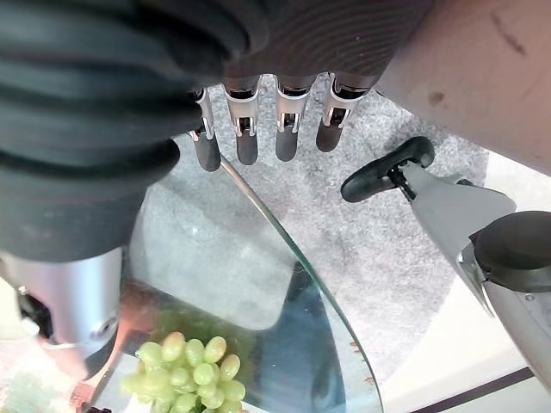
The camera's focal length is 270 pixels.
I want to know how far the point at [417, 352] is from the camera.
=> 1016mm
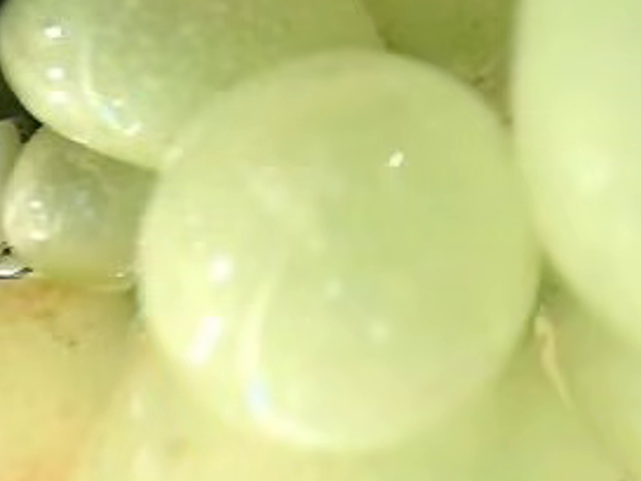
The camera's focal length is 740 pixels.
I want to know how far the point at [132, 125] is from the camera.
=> 64mm
